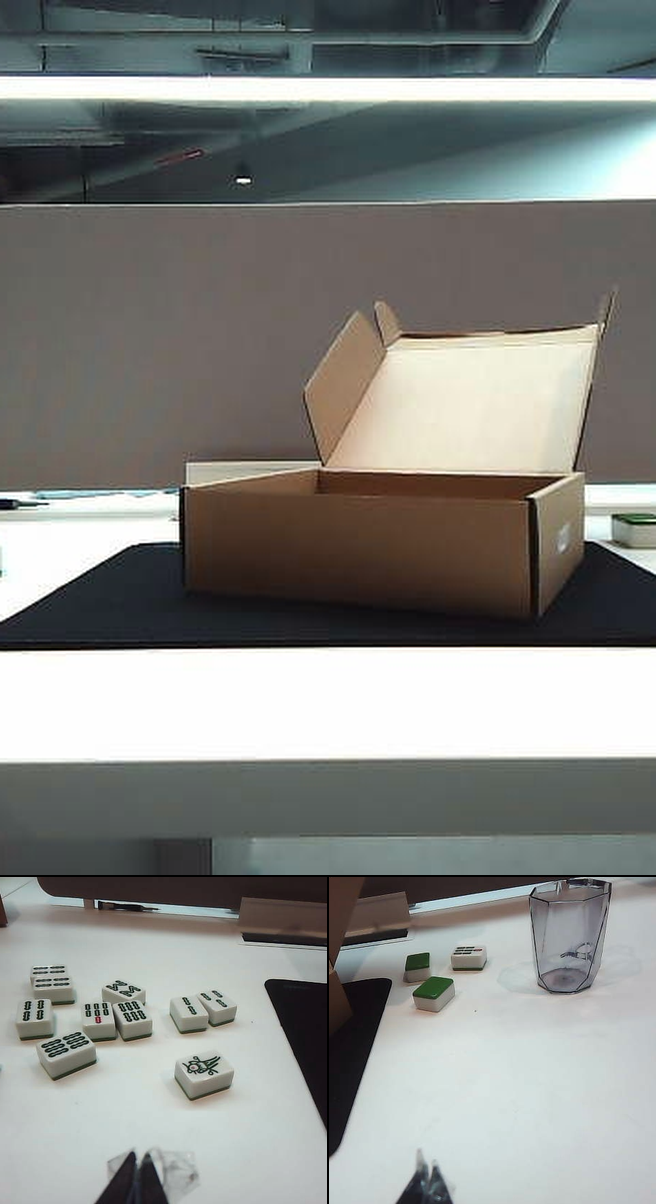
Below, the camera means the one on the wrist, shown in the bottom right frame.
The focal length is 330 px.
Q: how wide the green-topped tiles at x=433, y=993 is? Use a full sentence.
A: The true width of the green-topped tiles at x=433, y=993 is 5.3 cm.
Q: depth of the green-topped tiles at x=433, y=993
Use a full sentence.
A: The camera sees the green-topped tiles at x=433, y=993 at a depth of 37.3 cm.
